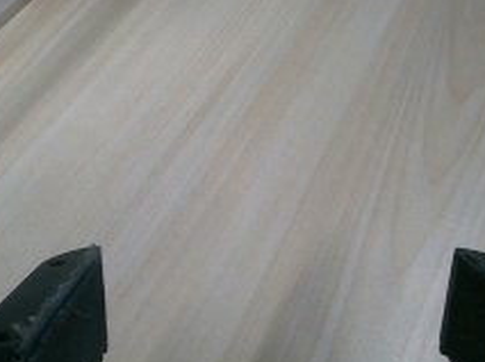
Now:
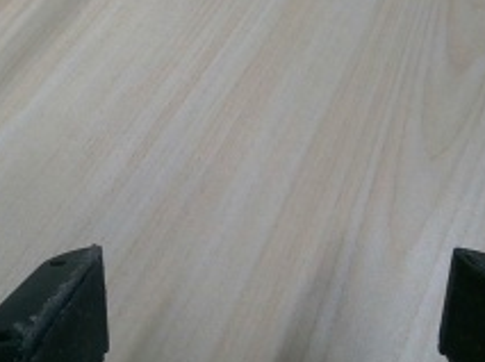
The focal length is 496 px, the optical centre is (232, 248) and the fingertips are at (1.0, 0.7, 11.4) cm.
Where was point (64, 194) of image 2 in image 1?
[89, 205]
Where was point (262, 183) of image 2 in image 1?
[272, 200]
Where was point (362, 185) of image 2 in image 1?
[365, 205]
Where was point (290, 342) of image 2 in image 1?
[295, 348]
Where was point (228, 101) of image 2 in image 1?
[242, 123]
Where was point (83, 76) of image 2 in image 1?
[108, 96]
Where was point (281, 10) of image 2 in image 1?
[293, 40]
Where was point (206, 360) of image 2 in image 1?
out of view
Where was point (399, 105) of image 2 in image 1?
[402, 132]
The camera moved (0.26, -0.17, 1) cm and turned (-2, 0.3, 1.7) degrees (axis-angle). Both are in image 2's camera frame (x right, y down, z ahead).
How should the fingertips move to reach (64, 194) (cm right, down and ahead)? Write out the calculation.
Match in image 1: (89, 205)
Lens distortion: small
Without the rotation = (89, 205) rotated by (2, -0.3, -1.7) degrees = (84, 192)
Shift in x = 84 - 64 = 20 px
Pixels from centre = 84 - 232 = -148 px
Depth = (focal length × move right - pixels from centre × move ahead) / shift = (496 × 0.26 - (-148) × 1) / 20 = (128.96 - (-148)) / 20 = 276.96 / 20 = 13.8 cm
Right of the camera = (x - centre x) × depth / focal length = (64 - 232) × 13.8 / 496 = -4.7 cm
Down from the camera = (y - centre y) × depth / focal length = (194 - 248) × 13.8 / 496 = -1.5 cm
Offset = (right, down, depth) - fingertips = (-4.7, -1.5, 13.8) - (1.0, 0.7, 11.4) = (-5.7, -2.2, 2.4) cm
Between the fingers? no
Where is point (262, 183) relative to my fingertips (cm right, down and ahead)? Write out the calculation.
Match in image 1: (272, 200)
Lens distortion: small
Without the rotation = (272, 200) rotated by (2, -0.3, -1.7) degrees = (268, 181)
Shift in x = 268 - 262 = 6 px, too small to triangulate
Depth by eye ≈ 14.9 cm
Right of the camera = (x - centre x) × depth / focal length = (262 - 232) × 14.9 / 496 = 0.9 cm
Down from the camera = (y - centre y) × depth / focal length = (183 - 248) × 14.9 / 496 = -2.0 cm
Offset = (right, down, depth) - fingertips = (0.9, -2.0, 14.9) - (1.0, 0.7, 11.4) = (-0.1, -2.7, 3.5) cm
Between the fingers? no
